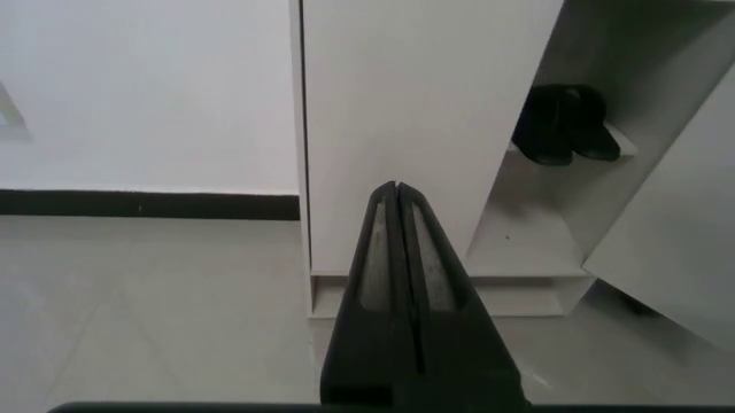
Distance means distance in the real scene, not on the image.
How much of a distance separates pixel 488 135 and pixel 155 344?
1.971ft

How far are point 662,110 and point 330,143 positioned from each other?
449 millimetres

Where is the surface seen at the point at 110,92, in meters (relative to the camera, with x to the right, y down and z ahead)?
(-0.427, -0.197, 0.627)

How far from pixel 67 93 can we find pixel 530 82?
71.1 centimetres

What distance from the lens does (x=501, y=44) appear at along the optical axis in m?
0.353

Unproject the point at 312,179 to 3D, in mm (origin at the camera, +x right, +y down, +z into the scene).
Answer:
(-61, -35, 433)

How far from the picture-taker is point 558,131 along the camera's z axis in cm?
53.7

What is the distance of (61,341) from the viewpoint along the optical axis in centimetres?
60.8

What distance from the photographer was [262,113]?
664mm

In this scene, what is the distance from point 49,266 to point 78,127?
0.269 metres

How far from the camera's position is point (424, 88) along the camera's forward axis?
0.375 metres

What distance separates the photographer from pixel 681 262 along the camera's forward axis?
521 millimetres

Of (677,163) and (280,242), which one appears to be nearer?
(677,163)

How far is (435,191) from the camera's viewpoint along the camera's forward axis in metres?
0.467

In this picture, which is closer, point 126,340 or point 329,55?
point 329,55

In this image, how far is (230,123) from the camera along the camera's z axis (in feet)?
2.210

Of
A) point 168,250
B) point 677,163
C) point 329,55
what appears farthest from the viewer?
point 168,250

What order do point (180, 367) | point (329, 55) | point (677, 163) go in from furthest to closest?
point (180, 367), point (677, 163), point (329, 55)

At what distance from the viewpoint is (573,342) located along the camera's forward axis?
2.234ft

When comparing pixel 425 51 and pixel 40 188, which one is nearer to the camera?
pixel 425 51

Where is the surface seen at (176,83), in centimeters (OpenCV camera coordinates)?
(-31.5, -21.1, 62.3)

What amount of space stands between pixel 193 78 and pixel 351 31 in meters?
0.400

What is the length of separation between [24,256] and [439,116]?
0.815 m
